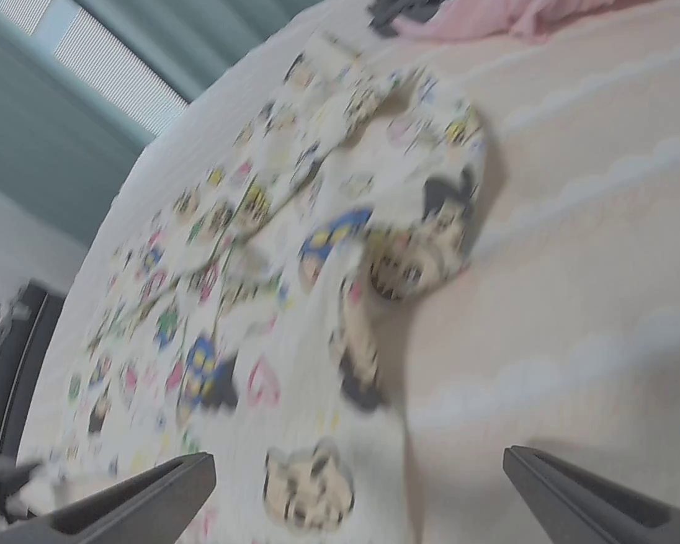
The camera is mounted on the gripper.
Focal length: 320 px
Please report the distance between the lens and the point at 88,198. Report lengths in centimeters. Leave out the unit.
190.9
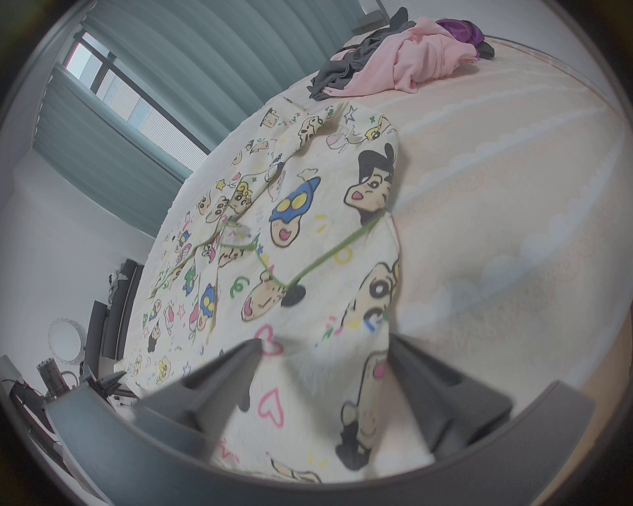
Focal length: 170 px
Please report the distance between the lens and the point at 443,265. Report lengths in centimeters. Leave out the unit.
7.7
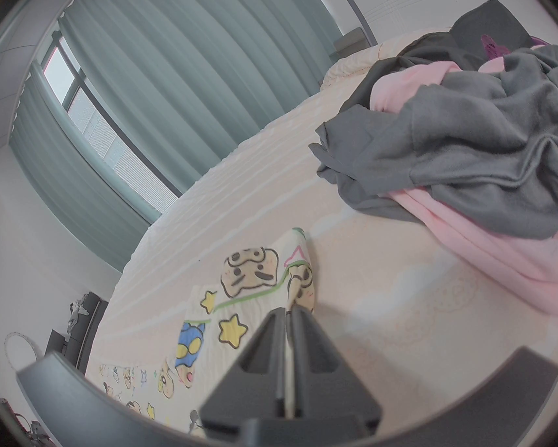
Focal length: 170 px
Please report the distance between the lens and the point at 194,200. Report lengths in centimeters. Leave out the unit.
57.1
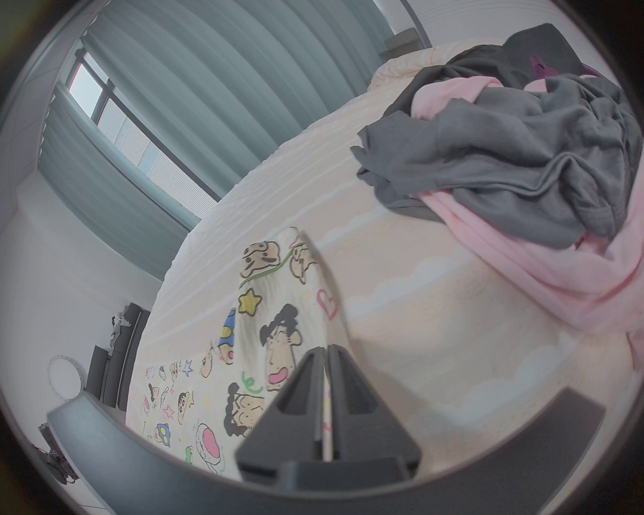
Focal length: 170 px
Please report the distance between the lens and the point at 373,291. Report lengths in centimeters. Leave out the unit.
11.2
